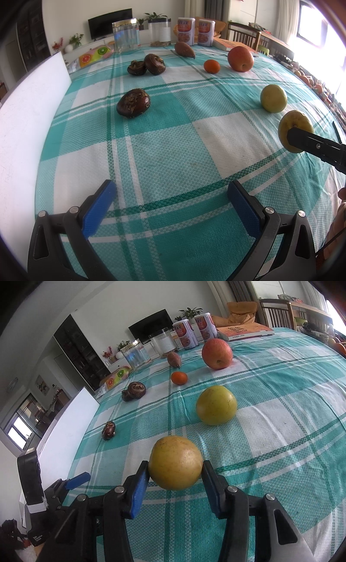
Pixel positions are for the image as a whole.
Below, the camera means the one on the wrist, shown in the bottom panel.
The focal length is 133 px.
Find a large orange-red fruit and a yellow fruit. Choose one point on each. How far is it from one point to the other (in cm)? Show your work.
Large orange-red fruit: at (217, 353), depth ≈ 21.9 cm
Yellow fruit: at (175, 462), depth ≈ 9.4 cm
Difference in the image plane ≈ 19.1 cm
Depth difference = 21.9 − 9.4 = 12.5 cm
Total distance = √(difference in the image plane² + depth difference²) = √(19.1² + 12.5²) = 22.8 cm
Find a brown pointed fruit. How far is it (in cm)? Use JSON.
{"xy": [174, 359], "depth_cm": 33.8}
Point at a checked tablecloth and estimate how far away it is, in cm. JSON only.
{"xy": [281, 411], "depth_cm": 13.5}
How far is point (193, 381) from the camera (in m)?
0.262
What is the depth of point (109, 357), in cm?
251.9
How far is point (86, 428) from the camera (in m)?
0.364
